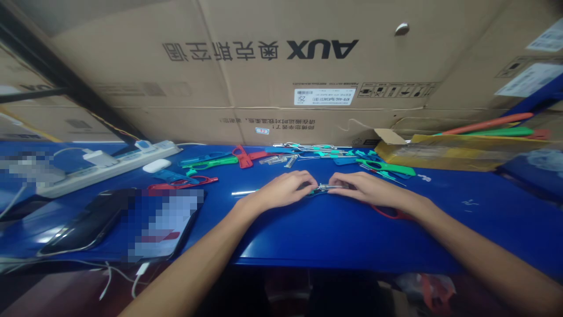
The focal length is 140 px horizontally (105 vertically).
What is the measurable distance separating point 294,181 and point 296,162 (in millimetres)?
163

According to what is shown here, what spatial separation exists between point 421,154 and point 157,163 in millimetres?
725

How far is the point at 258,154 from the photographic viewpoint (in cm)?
44.9

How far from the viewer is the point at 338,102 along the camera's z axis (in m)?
0.36

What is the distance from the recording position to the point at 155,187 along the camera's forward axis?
34.4 cm

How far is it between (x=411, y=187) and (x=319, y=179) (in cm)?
22.6

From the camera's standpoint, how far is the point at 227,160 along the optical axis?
1.391 feet

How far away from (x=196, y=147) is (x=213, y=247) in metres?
0.43

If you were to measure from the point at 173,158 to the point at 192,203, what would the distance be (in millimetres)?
231

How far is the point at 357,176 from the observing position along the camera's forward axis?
0.878 feet

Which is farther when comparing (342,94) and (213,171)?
(213,171)

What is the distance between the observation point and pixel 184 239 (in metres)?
0.24

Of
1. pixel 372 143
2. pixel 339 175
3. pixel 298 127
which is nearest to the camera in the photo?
pixel 339 175

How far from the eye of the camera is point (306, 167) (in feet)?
1.32

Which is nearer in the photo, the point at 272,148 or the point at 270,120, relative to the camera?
the point at 270,120

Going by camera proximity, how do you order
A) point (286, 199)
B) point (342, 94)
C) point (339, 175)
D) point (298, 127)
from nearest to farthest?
point (286, 199) < point (339, 175) < point (342, 94) < point (298, 127)

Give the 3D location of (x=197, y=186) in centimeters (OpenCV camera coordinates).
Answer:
(-21.9, 9.2, 34.9)

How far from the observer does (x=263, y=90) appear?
68.15 inches

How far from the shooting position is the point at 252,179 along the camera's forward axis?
36.9cm

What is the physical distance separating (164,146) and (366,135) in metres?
0.65

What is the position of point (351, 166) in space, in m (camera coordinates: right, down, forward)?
(0.190, 0.030, 0.412)

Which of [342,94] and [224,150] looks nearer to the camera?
[342,94]

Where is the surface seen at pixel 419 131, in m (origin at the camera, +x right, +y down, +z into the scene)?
(0.408, -0.108, 0.432)
